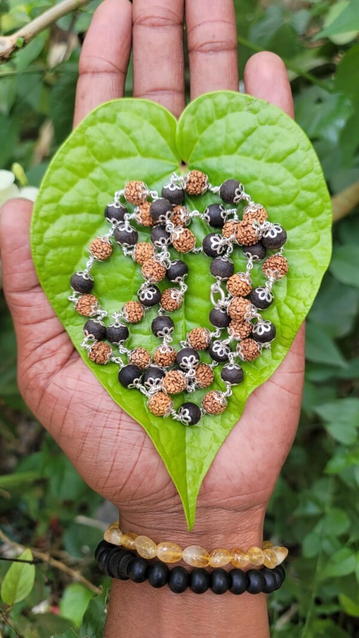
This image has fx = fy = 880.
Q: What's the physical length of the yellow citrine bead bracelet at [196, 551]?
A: approx. 7.0 cm
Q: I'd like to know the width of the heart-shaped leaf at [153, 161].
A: approx. 11.4 cm
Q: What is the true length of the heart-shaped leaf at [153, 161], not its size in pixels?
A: approx. 16.2 cm
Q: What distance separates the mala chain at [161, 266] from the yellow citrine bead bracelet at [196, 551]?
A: approx. 11.0 cm
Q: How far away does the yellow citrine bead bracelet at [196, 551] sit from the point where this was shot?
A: approx. 33.7 cm
